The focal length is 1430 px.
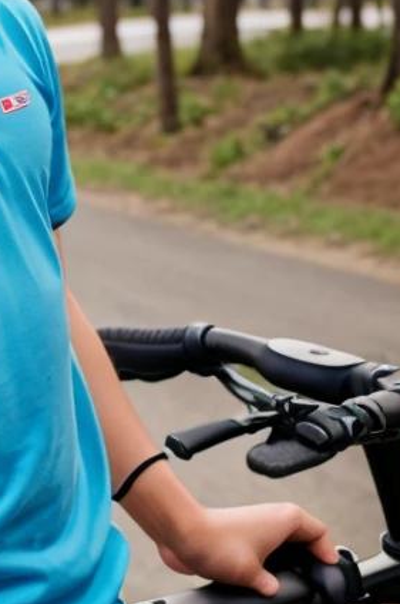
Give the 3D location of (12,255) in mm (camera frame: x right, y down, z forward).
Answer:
(-177, -43, 1340)

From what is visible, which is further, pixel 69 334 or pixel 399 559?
pixel 399 559

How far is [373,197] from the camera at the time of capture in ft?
37.0

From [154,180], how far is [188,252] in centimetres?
423

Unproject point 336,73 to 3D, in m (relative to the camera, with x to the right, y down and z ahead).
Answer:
(1.68, -2.80, 17.53)

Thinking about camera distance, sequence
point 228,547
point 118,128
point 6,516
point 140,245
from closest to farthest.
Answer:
point 6,516
point 228,547
point 140,245
point 118,128

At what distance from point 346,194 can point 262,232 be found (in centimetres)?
102

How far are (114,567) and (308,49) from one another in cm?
2052

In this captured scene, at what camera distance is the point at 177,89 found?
59.2 feet

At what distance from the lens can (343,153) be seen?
1247 centimetres

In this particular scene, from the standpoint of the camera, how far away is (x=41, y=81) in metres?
1.54

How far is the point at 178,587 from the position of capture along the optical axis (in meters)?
4.49

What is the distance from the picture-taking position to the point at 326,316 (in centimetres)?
773

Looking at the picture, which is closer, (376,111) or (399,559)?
(399,559)

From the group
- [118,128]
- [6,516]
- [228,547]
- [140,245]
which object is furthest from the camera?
[118,128]

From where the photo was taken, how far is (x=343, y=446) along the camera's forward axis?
4.59 ft

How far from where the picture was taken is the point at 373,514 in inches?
196

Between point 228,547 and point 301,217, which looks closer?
point 228,547

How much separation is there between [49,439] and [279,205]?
33.9 feet

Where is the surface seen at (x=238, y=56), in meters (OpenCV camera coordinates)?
(0.53, -3.32, 19.26)

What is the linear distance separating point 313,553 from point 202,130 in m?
15.0

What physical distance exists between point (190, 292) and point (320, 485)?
11.3 feet

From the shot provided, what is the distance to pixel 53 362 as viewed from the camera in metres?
1.37
